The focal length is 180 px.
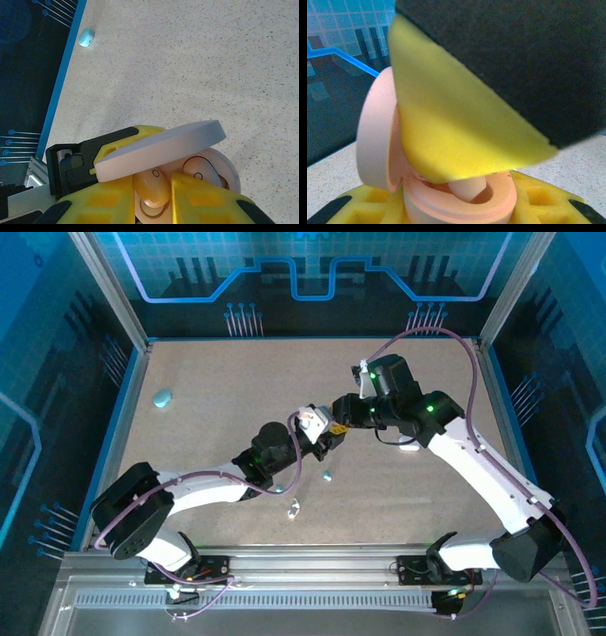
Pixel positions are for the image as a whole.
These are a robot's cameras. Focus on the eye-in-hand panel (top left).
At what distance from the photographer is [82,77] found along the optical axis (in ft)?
1.956

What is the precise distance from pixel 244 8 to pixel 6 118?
0.743 metres

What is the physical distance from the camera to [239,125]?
31.5cm

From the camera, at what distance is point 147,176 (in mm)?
85

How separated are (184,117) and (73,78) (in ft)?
1.430

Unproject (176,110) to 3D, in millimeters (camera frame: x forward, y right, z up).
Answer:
(388, 55, 7)

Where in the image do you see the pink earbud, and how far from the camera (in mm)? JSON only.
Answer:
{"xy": [151, 186], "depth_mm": 85}

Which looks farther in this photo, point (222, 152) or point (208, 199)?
point (222, 152)

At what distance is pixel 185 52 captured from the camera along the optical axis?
399 mm

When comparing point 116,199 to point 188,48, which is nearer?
point 116,199

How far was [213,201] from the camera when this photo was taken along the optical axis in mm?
70

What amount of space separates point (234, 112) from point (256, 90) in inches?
1.97

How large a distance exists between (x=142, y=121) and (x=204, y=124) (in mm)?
364

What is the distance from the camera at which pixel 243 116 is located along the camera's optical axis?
0.315 meters

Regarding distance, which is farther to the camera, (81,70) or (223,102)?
(81,70)

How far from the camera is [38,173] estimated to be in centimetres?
64.2

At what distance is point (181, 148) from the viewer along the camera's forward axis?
0.063m

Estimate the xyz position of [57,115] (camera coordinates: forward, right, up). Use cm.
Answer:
(63.7, -32.2, -0.4)
